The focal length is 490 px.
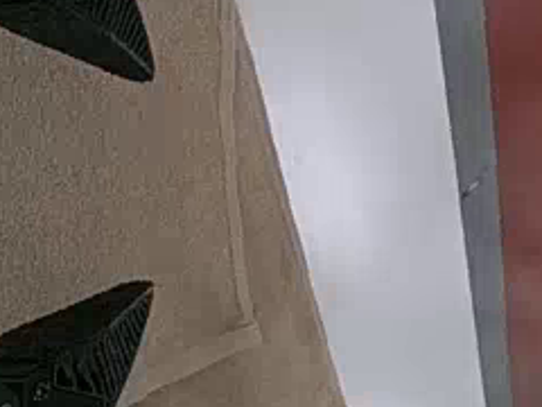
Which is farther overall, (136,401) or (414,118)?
(414,118)

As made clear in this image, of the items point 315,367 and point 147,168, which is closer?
point 147,168

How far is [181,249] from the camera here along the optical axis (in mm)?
319

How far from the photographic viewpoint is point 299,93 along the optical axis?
0.361 m

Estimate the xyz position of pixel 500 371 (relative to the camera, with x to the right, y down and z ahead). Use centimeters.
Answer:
(135.3, 99.9, 277.4)

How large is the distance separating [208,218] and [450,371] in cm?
44.6

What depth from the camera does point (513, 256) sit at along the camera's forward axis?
101.77 inches

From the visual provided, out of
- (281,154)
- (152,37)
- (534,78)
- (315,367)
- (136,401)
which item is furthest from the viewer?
(534,78)

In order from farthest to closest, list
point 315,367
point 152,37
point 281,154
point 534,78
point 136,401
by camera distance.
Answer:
point 534,78, point 315,367, point 281,154, point 136,401, point 152,37

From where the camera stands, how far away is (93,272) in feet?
0.941

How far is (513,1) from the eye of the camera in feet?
6.743

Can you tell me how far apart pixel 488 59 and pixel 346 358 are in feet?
6.373

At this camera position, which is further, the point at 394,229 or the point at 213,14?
the point at 394,229

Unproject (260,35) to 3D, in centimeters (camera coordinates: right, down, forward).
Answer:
(-0.6, -11.4, 32.9)

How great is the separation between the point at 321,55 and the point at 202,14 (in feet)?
0.364

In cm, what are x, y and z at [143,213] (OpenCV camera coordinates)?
(-7.3, 0.6, 29.6)

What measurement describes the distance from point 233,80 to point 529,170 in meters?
2.619

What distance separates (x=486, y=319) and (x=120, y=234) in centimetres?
261.4

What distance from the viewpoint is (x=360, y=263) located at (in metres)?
0.449

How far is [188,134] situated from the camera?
11.94 inches

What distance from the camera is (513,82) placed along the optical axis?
2.202 metres

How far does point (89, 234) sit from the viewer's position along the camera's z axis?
0.916 feet

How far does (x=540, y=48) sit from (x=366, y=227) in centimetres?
242.3
